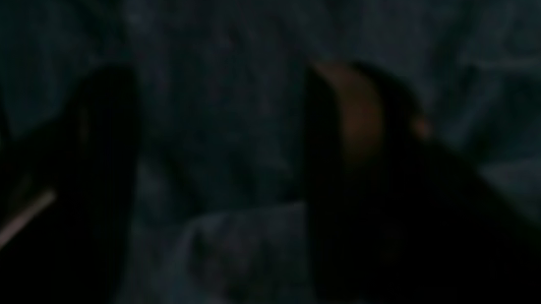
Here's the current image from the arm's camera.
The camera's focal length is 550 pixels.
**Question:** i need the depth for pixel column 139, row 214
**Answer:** 177 mm

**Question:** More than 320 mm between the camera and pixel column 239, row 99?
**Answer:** No

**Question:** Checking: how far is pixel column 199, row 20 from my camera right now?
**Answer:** 183 mm

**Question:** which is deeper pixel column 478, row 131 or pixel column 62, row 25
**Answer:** Pixel column 478, row 131

